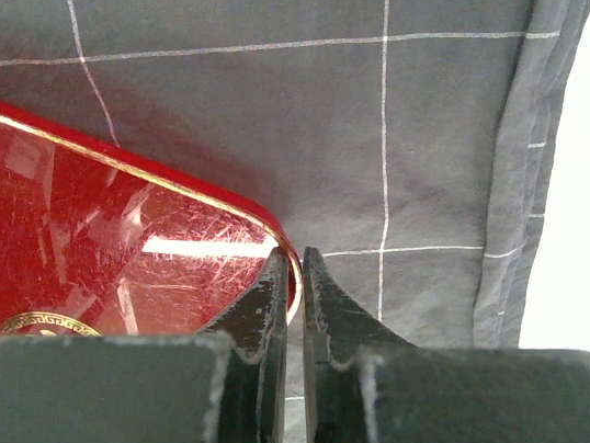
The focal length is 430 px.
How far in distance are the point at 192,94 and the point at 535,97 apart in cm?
12.0

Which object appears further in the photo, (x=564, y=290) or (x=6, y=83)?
(x=564, y=290)

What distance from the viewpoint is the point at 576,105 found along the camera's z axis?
0.503 ft

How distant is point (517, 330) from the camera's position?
0.218m

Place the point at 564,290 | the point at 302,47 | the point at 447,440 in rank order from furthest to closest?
1. the point at 564,290
2. the point at 302,47
3. the point at 447,440

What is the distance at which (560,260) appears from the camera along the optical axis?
0.638 feet

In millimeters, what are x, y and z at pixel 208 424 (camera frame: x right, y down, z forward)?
(-6, 15, 33)

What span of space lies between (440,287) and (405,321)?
0.024m

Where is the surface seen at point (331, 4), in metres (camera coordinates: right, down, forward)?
(0.012, -0.069, 0.134)

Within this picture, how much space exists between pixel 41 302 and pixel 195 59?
11.4 cm

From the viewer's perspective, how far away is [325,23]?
13.7 cm

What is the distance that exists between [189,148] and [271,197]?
0.036 metres

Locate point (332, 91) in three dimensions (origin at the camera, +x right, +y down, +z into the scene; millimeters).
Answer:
(13, -45, 148)

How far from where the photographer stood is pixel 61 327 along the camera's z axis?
17.6 centimetres

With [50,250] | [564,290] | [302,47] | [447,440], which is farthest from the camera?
[564,290]

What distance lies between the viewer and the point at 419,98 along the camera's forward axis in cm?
14.9

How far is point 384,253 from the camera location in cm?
18.3

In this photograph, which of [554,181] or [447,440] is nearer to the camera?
[447,440]

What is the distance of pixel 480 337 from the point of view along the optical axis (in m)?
0.210

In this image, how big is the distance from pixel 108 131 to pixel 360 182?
3.73 inches

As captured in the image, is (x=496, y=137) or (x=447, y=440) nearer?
(x=447, y=440)

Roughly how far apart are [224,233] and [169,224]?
0.067 feet

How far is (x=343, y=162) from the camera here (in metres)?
0.161
